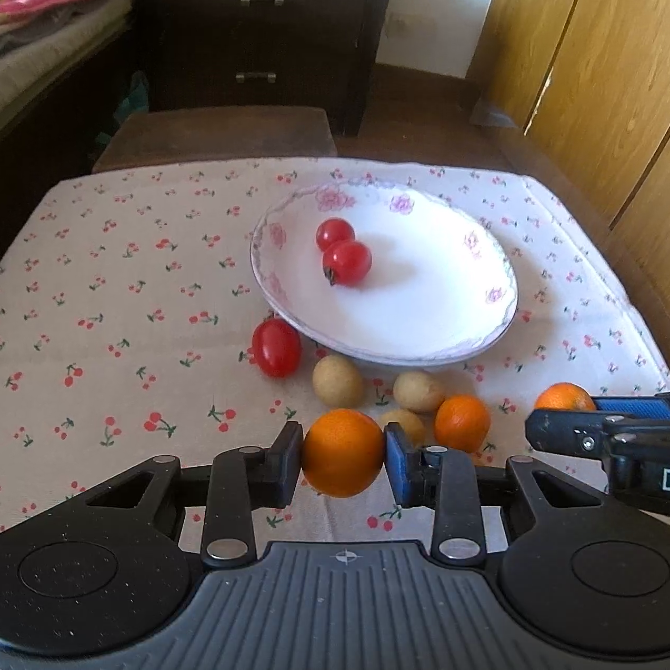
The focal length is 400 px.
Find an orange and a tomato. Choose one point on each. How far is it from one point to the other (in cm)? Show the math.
Orange: at (342, 457), depth ~ 13.1 cm
Tomato: at (275, 345), depth ~ 21.6 cm
Offset across the image ~ 5.4 cm
Depth offset = 21.6 - 13.1 = 8.5 cm
Straight-line distance = sqrt(offset across the image**2 + depth offset**2) = sqrt(5.4**2 + 8.5**2) = 10.1 cm
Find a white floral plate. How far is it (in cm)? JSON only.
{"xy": [436, 298], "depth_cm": 27.8}
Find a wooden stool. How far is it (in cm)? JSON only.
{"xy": [202, 134], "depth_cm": 39.3}
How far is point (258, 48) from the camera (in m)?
0.685
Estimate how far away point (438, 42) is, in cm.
103.1
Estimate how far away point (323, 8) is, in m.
0.629
